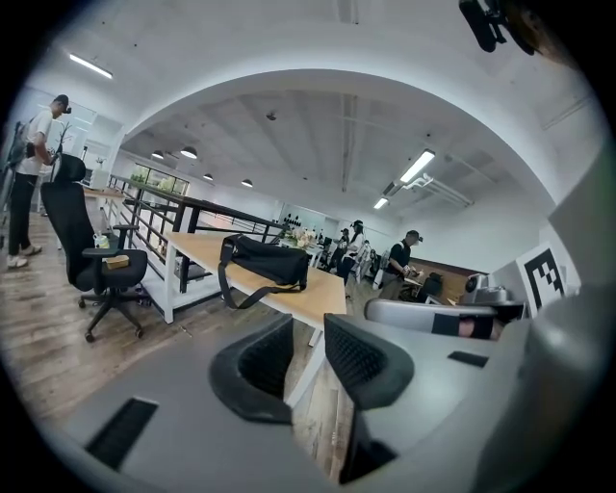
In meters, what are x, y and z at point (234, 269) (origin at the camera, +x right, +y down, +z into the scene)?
(-0.368, 0.124, 0.670)

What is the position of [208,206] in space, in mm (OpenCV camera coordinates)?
(-909, -342, 1145)

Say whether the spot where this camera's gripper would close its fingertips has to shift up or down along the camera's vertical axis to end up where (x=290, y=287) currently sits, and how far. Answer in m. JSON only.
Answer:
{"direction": "down", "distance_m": 0.150}

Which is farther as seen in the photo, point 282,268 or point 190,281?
point 190,281

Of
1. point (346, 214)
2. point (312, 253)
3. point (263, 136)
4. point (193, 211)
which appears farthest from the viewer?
point (346, 214)

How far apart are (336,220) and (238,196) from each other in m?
4.54

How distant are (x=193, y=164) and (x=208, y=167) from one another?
2.427 ft

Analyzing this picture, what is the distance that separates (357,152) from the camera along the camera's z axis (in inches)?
128.12

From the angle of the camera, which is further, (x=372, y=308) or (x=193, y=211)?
(x=193, y=211)

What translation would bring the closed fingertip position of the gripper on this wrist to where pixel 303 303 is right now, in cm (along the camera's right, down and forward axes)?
(-2.9, 19.5, 46.9)

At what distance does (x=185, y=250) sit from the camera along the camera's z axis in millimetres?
697

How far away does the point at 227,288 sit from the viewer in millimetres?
604

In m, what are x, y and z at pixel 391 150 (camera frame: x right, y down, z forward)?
(1.921, -2.181, 2.776)

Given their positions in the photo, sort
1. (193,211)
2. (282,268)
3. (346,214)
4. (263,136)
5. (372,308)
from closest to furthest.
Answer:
(372,308), (282,268), (193,211), (263,136), (346,214)

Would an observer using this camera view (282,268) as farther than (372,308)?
Yes

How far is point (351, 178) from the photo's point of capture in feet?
15.60

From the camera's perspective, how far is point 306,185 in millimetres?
6055

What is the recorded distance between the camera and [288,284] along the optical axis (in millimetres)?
704

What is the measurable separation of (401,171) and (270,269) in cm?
427.9

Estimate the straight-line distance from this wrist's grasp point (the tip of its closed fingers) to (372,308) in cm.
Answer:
4.8

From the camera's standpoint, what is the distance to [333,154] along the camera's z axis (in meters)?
4.04

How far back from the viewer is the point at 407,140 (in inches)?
87.34

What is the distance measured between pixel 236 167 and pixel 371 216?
21.749 feet

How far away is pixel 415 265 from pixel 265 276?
4.59 meters

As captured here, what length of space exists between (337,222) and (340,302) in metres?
5.39

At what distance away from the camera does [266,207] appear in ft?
19.81

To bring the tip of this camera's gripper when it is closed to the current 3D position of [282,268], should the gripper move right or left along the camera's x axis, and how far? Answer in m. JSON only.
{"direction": "left", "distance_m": 0.135}
